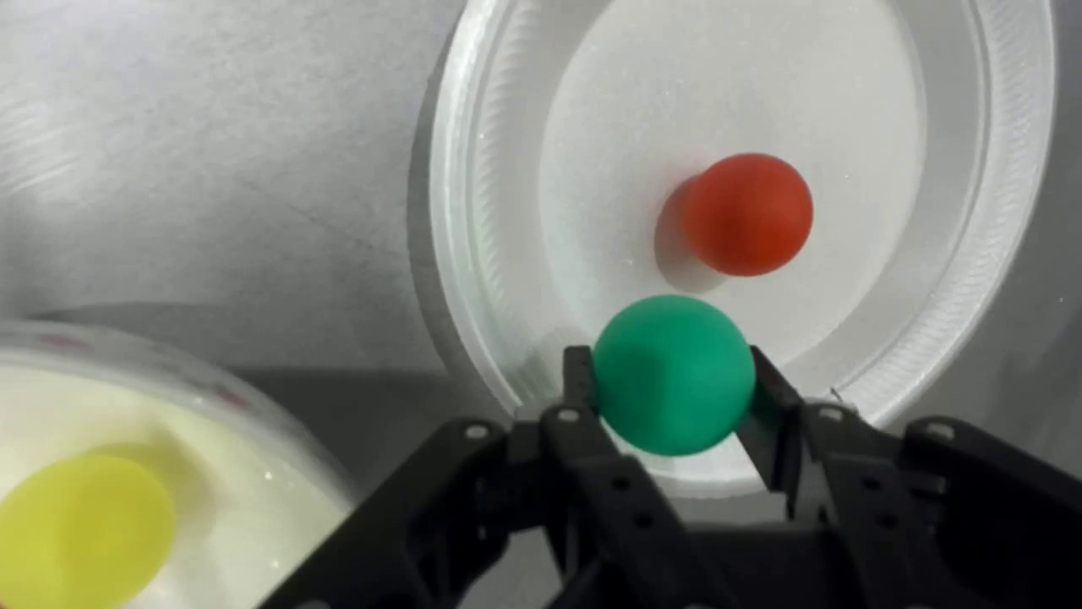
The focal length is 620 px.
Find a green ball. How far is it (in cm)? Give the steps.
Position in the image: (674, 366)
Opposite edges: (665, 296), (684, 454)
Size in the image = √((684 − 665)² + (454 − 296)²) = 159 px
True size ≈ 3.7 cm
Distance from the camera = focal length × true size ÷ size in the image = 620 × 3.7 ÷ 159 = 14.4 cm
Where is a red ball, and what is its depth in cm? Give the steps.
Position in the image: (745, 214)
Opposite edges: (681, 215), (812, 215)
Size in the image = 812 − 681 = 131 px
True size ≈ 3.9 cm
Distance from the camera = focal length × true size ÷ size in the image = 620 × 3.9 ÷ 131 = 18.5 cm
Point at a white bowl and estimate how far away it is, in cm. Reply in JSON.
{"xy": [69, 366], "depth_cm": 11.5}
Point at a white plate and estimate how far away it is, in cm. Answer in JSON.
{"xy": [606, 94], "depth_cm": 19.8}
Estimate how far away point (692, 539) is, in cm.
8.5
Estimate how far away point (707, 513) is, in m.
0.27
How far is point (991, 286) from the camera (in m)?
0.23
